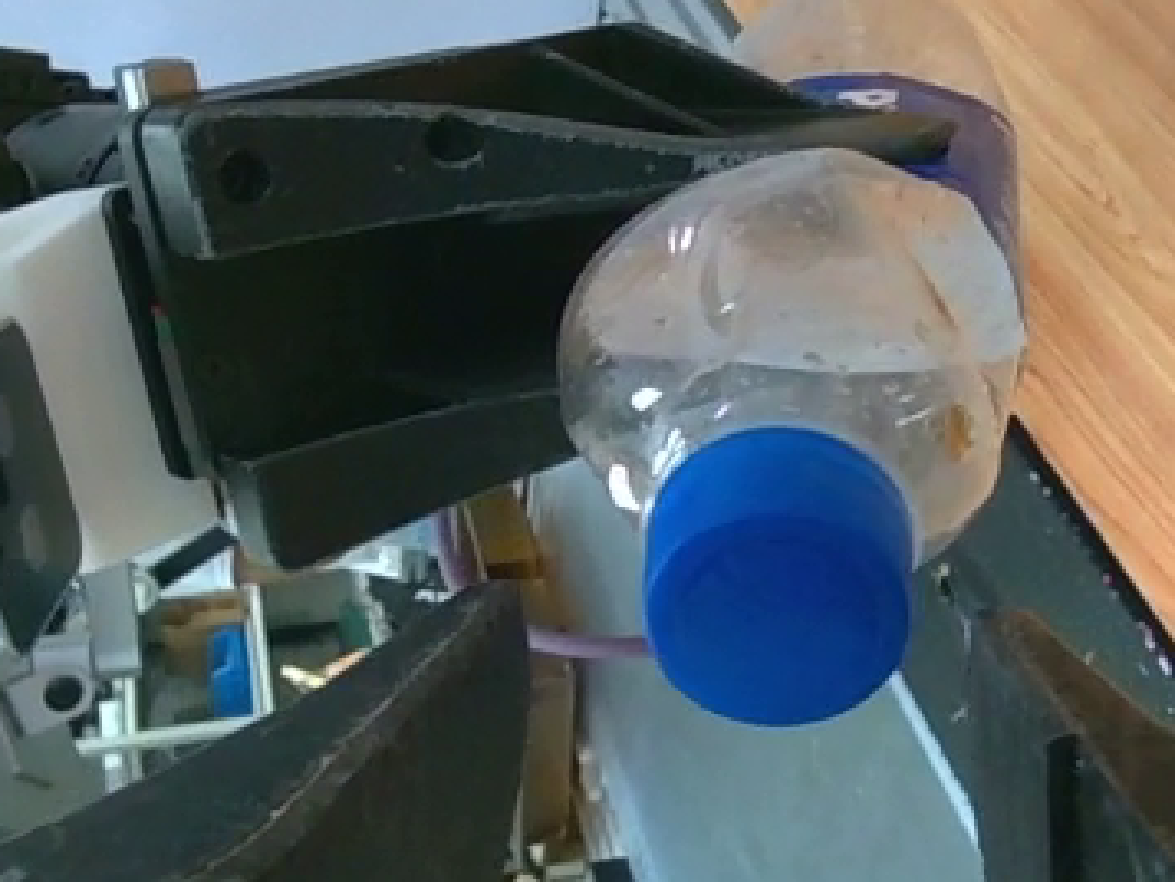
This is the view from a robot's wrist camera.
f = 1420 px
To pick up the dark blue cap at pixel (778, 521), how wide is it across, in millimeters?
27 millimeters
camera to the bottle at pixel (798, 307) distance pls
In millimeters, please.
175 millimeters
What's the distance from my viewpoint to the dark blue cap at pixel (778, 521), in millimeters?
142 millimeters
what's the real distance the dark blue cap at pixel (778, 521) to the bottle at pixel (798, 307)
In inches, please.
1.6 inches
